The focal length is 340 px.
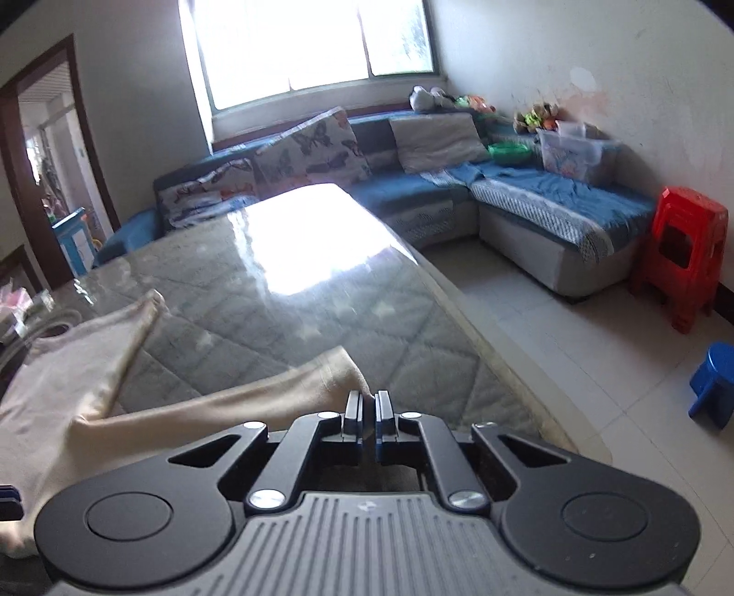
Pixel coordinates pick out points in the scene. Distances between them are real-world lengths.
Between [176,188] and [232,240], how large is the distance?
1673 millimetres

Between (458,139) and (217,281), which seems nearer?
(217,281)

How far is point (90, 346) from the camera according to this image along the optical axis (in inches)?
11.86

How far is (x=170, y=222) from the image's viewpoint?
5.344 feet

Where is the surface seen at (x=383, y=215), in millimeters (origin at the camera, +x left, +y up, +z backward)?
(-77, 505, -1603)

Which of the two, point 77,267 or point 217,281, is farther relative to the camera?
point 77,267

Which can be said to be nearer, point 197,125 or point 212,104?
point 197,125

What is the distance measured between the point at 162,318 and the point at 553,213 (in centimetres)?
134.6

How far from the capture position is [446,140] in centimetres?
195.2

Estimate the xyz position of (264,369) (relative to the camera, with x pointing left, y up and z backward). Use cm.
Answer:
(7.6, -3.7, -24.1)

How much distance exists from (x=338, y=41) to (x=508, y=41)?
1441mm

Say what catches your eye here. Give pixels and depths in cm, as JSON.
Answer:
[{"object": "garment", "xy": [257, 394], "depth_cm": 16.9}]

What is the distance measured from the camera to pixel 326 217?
19.12 inches

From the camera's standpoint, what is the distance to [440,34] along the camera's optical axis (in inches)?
87.45

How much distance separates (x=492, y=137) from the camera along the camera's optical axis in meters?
2.041

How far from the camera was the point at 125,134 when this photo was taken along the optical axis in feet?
5.082

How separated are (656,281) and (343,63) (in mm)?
2827

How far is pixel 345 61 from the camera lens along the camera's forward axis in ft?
7.671
